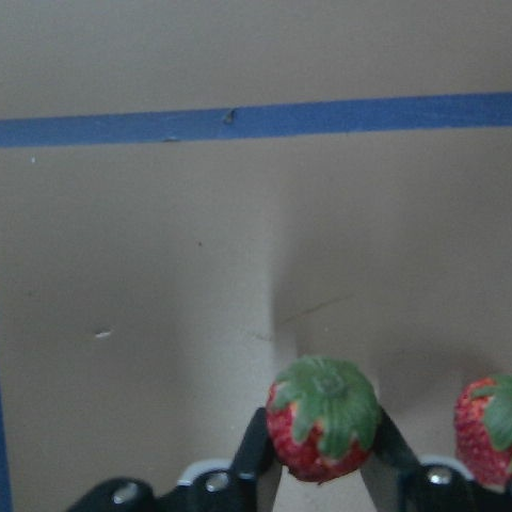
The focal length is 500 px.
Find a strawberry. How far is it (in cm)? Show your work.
Location: (321, 421)
Edges: (300, 359), (345, 473)
Span in the image = √((345 - 300)² + (473 - 359)²) = 123 px
Physical span ≈ 3.2 cm
Distance = focal length × physical span / span in the image = 500 × 3.2 / 123 = 13.0 cm
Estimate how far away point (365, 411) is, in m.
0.132
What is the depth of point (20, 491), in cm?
19.7
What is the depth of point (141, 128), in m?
0.167
